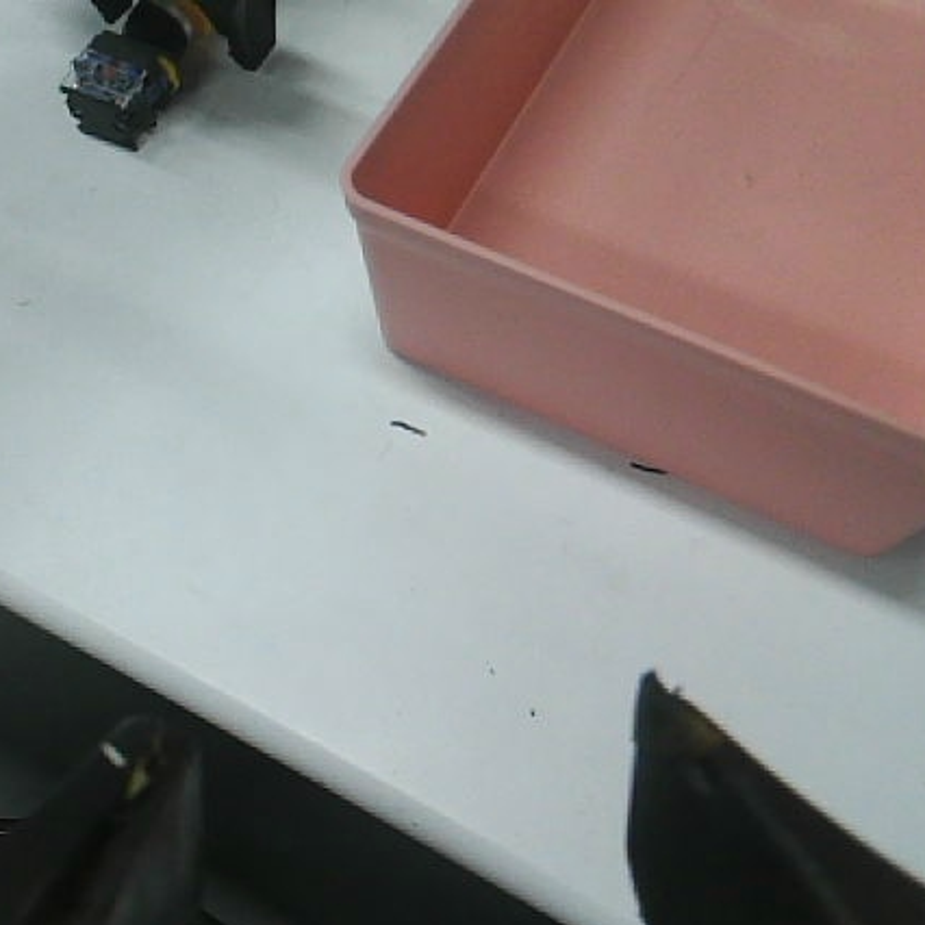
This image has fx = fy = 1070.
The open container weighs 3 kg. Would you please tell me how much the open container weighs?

3 kg

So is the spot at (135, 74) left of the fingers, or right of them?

left

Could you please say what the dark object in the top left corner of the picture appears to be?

It appears to be part of a black mechanical device, possibly another robot's gripper.

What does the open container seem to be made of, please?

Plastic

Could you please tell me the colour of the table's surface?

White

